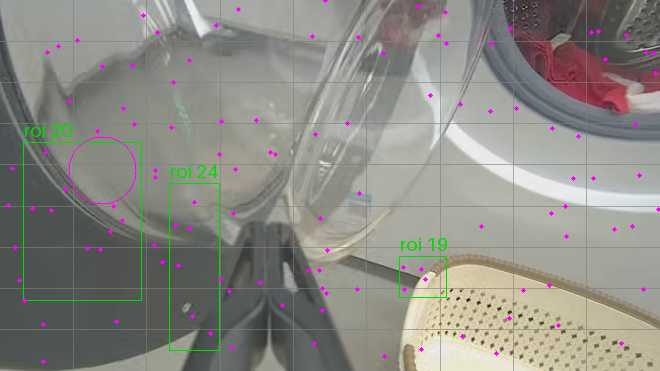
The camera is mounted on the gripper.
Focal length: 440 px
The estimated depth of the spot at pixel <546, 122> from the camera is 46.2 cm.
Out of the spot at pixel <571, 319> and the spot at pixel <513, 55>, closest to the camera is the spot at pixel <513, 55>.
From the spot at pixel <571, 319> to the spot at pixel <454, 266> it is 14.0 cm.
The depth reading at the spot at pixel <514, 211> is 52.8 cm.
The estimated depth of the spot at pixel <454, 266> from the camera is 52.7 cm.
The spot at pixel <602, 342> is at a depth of 52.6 cm.
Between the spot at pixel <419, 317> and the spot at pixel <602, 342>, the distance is 21.1 cm.
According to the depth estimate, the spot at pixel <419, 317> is 48.9 cm from the camera.
